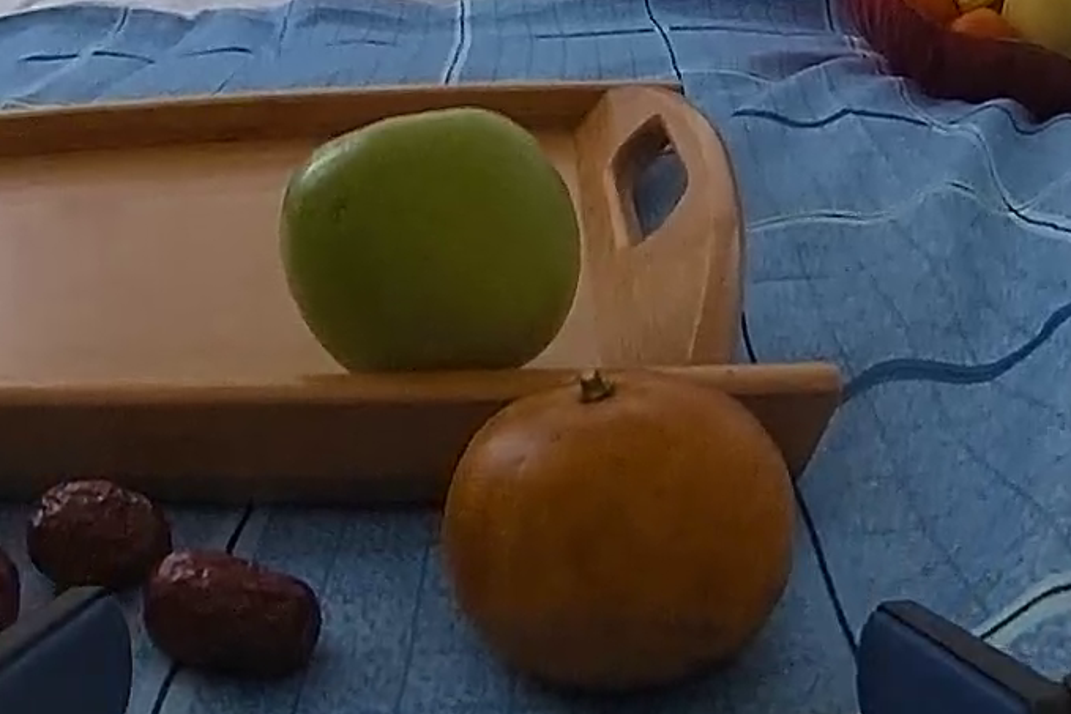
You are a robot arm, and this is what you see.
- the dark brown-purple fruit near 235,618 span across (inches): 0.7
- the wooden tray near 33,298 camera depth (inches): 12.7
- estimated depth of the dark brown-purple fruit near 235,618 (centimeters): 17.9
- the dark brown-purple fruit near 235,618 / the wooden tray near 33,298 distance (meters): 0.178
